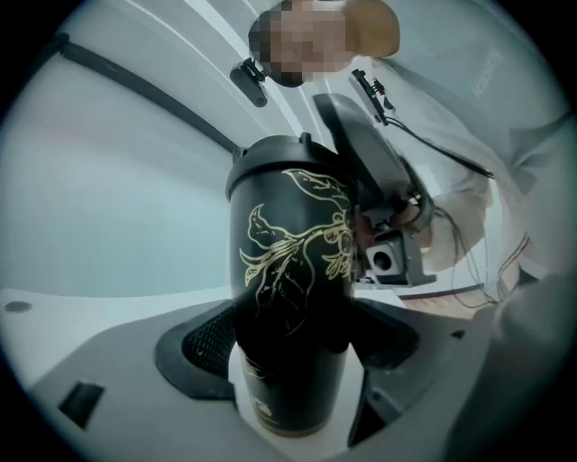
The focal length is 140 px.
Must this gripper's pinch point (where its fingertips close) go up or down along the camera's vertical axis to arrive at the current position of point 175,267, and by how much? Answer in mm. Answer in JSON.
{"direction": "down", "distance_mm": 146}

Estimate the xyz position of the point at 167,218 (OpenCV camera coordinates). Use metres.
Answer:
(-0.677, -0.071, 0.595)

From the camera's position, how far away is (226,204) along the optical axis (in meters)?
0.981

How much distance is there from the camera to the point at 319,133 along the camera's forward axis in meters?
1.205

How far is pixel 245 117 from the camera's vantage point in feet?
2.550

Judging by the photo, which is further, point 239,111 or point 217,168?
point 217,168

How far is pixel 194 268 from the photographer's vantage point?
2.346ft

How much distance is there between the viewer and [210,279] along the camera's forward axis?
0.802 meters

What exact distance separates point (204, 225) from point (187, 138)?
0.611m

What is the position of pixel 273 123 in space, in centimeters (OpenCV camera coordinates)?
(-15.9, -100.1, 105.5)

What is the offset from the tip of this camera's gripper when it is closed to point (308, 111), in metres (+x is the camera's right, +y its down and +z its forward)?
(0.143, -1.069, 0.814)

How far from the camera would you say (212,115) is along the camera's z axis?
27.97 inches

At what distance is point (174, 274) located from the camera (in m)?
0.601

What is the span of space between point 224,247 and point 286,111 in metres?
1.239

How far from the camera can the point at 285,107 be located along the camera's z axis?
917 mm

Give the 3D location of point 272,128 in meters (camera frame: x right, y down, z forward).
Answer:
(-0.172, -0.981, 1.107)

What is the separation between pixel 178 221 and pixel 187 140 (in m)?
0.557

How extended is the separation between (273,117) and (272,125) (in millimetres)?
86

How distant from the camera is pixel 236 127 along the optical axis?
859 mm

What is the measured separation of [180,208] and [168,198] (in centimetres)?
9.6

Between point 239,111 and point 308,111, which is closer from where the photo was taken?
point 239,111

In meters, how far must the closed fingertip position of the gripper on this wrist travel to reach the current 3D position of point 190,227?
0.874

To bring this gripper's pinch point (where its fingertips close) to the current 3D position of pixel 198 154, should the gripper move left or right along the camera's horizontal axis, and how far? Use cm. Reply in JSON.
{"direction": "left", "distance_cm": 65.0}

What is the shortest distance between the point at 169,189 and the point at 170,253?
356mm
